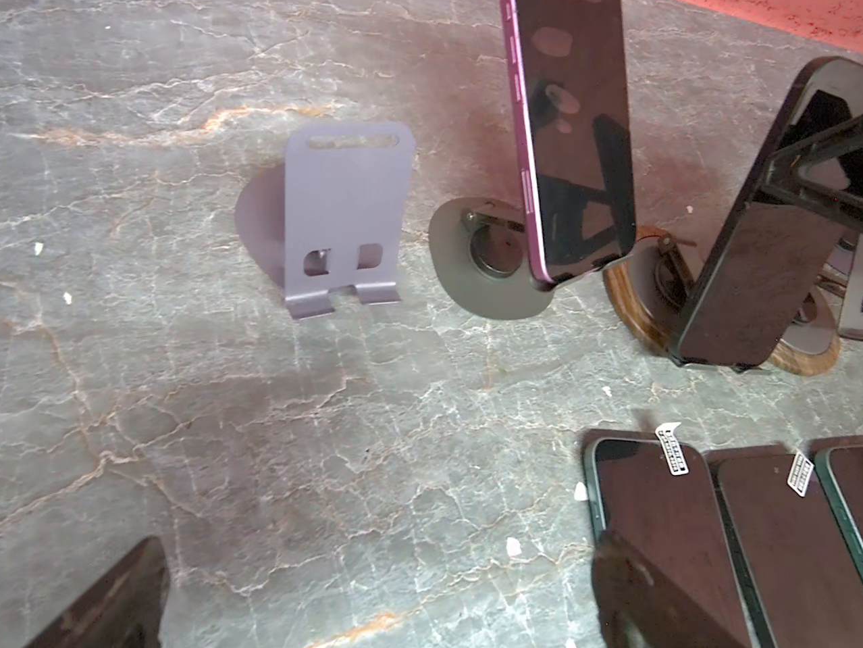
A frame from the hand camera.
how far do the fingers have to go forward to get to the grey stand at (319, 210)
13.6 centimeters.

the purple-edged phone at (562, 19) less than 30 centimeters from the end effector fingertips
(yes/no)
Yes.

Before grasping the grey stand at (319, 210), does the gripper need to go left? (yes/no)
Yes.

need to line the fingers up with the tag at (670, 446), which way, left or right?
Right.

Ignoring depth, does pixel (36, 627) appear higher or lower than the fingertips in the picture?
Lower.

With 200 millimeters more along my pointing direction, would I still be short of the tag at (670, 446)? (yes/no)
No.

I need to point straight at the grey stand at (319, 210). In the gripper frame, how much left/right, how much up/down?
Left: 2.4 centimeters, up: 3.0 centimeters.

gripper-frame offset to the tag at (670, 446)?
Right: 15.9 centimeters, down: 8.9 centimeters, forward: 12.3 centimeters.

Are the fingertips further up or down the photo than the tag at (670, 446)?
Down.

